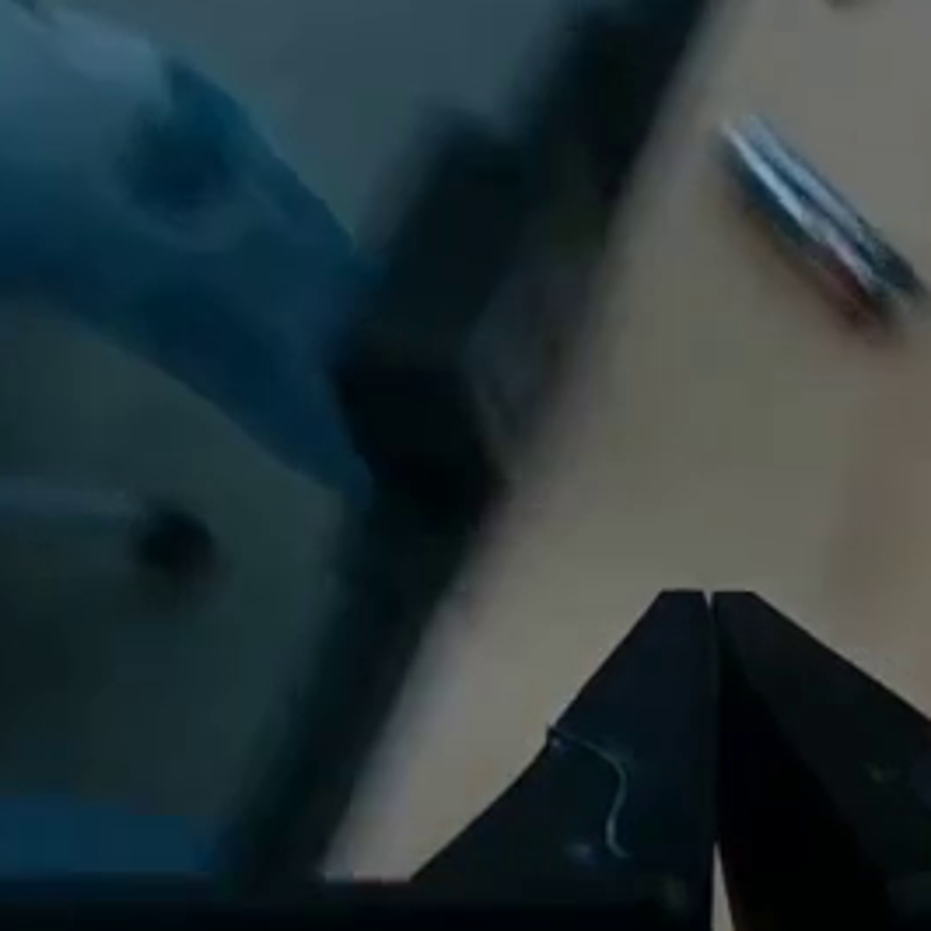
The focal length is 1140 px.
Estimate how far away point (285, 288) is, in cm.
62.9
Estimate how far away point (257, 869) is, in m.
0.173
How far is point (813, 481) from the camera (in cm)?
20.4
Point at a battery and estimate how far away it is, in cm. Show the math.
Pixel: (820, 222)
Edges: (722, 136), (898, 312)
Size in pixels = sqrt((898 - 722)**2 + (312 - 136)**2) = 249 px
Real size ~ 5.2 cm
Depth = focal length * real size / size in pixels = 1140 * 5.2 / 249 = 23.8 cm
